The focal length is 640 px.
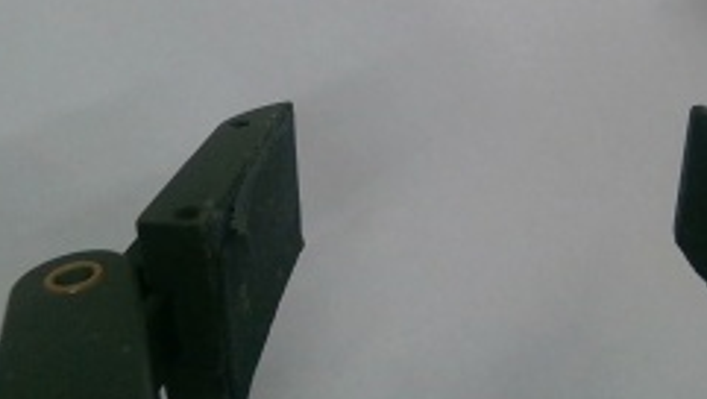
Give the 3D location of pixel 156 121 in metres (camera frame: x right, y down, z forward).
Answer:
(-0.047, -0.019, 0.158)

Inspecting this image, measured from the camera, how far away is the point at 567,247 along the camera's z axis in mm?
190

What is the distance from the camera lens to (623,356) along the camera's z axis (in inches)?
7.18

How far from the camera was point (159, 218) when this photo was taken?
0.07 m

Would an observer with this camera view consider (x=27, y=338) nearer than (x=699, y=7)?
Yes

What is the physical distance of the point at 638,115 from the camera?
227 millimetres

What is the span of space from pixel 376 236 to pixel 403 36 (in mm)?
68

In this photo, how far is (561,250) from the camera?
188mm

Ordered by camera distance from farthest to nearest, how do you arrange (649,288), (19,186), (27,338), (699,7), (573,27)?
(699,7) → (573,27) → (649,288) → (19,186) → (27,338)

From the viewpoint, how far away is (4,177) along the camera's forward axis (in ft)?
0.46

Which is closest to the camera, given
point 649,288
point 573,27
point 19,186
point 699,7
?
point 19,186

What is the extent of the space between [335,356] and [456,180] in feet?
0.20

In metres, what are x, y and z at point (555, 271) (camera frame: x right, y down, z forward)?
(0.060, 0.021, 0.185)

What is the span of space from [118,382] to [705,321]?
0.647ft

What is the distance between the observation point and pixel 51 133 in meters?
0.15

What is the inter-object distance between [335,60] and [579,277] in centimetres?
9.7

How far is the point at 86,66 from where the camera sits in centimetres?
15.7

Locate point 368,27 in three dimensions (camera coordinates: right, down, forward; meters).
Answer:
(0.005, -0.053, 0.194)

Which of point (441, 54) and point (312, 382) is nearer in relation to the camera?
point (312, 382)

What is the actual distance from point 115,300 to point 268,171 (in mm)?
28

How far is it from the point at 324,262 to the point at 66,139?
0.07m

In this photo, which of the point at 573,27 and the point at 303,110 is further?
the point at 573,27

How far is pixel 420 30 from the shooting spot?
202 millimetres
